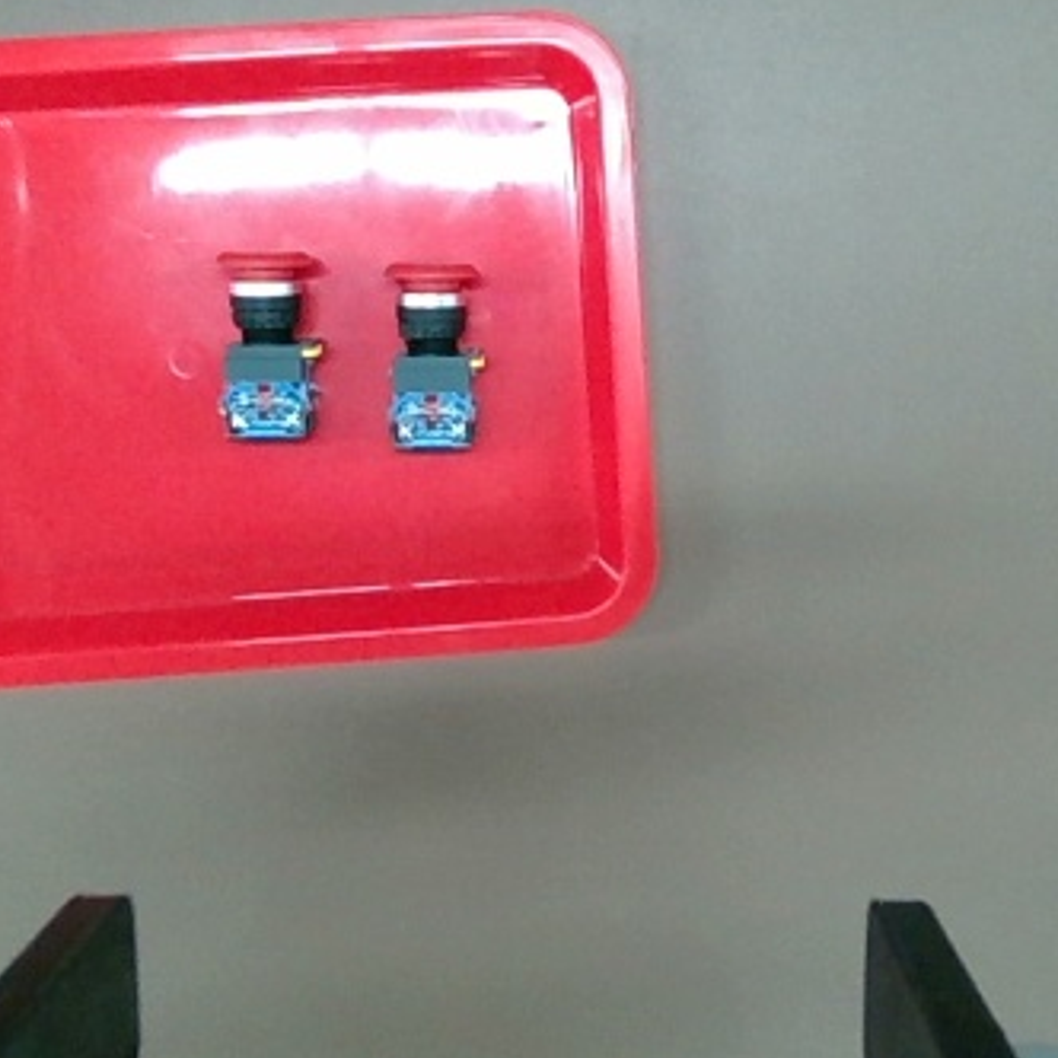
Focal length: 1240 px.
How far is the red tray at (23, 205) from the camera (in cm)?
50.7
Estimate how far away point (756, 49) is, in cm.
53.1
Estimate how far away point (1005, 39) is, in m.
0.538
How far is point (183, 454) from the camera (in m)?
0.539
